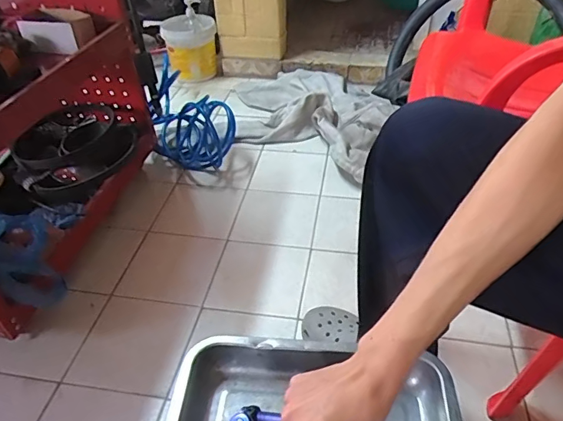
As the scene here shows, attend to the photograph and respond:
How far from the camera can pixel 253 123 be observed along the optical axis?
1.53 meters

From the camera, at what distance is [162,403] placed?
0.79 meters

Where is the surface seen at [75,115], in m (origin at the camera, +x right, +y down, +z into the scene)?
(-0.603, -0.279, 1.335)

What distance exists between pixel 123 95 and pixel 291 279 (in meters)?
0.71

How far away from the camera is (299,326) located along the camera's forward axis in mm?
905

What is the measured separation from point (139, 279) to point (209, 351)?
1.747ft

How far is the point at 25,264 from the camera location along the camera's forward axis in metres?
0.85

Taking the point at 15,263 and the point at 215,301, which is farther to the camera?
the point at 215,301

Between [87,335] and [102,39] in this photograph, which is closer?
[87,335]

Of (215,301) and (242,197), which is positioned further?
(242,197)

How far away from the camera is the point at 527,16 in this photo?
60.82 inches

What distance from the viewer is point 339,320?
33.29 inches

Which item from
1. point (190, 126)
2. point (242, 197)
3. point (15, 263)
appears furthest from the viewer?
point (190, 126)

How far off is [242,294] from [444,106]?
2.121ft

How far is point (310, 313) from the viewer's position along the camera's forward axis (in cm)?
86.6

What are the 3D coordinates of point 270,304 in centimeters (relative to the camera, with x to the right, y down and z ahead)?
(-2.3, 19.6, 95.2)

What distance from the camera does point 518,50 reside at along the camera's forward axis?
953 millimetres

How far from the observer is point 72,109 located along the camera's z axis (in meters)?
1.30

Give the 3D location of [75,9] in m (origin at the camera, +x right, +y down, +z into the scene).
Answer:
(-0.510, -0.498, 1.129)

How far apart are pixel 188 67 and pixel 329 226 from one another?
1.00 meters

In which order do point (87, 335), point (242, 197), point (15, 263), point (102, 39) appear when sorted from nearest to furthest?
point (15, 263), point (87, 335), point (102, 39), point (242, 197)

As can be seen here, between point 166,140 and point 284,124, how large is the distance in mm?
380

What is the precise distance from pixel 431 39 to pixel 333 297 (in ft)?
1.89
